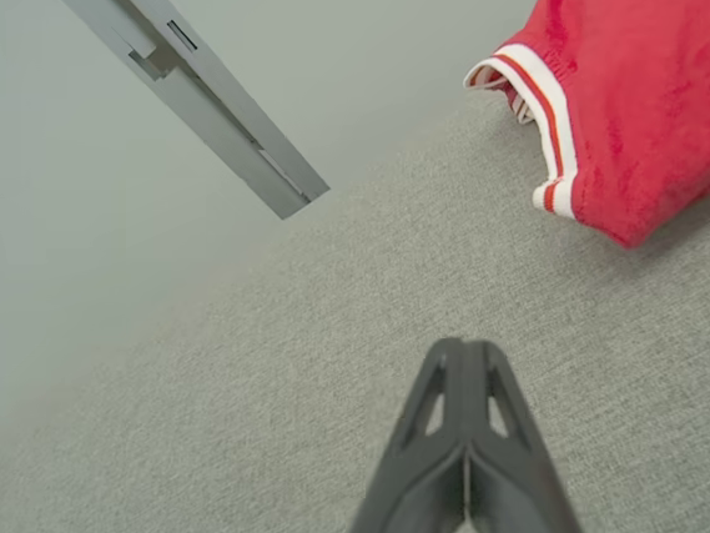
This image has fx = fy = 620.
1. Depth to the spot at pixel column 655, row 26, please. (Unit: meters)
about 0.201 m
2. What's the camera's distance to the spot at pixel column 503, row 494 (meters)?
about 0.070 m
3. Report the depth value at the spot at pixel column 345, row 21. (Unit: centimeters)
about 68.5 cm
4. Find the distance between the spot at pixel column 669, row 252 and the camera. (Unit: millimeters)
about 197 mm
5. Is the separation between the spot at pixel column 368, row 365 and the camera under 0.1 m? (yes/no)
no
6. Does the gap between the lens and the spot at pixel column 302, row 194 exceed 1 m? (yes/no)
no
